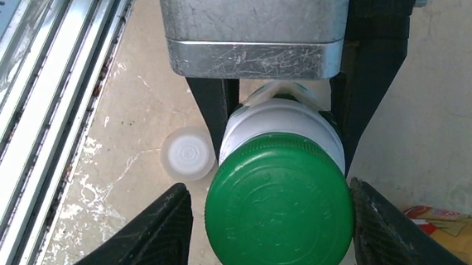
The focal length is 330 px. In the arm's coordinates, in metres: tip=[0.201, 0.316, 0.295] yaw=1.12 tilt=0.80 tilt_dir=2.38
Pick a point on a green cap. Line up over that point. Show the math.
Green cap: pixel (280, 221)
Going straight down, the gripper lands at: (270, 199)
Offset right in the picture: about -0.001 m
Offset up in the picture: about -0.005 m
Picture right, in the arm's axes = (cos(yaw), sin(yaw)) = (cos(1.12), sin(1.12)) = (0.436, 0.900)
Picture up, in the arm's axes = (-sin(yaw), cos(yaw)) = (-0.900, 0.436)
Move = offset right * picture right + offset up * picture up = -0.001 * (0.436, 0.900) + (-0.005) * (-0.900, 0.436) = (0.004, -0.003) m
New position = tip + move = (0.201, 0.316) + (0.004, -0.003) = (0.205, 0.313) m
Distance to move = sqrt(0.004^2 + (-0.003)^2) = 0.005 m
Lined up already (within 0.02 m)? 0.005 < 0.02, so yes
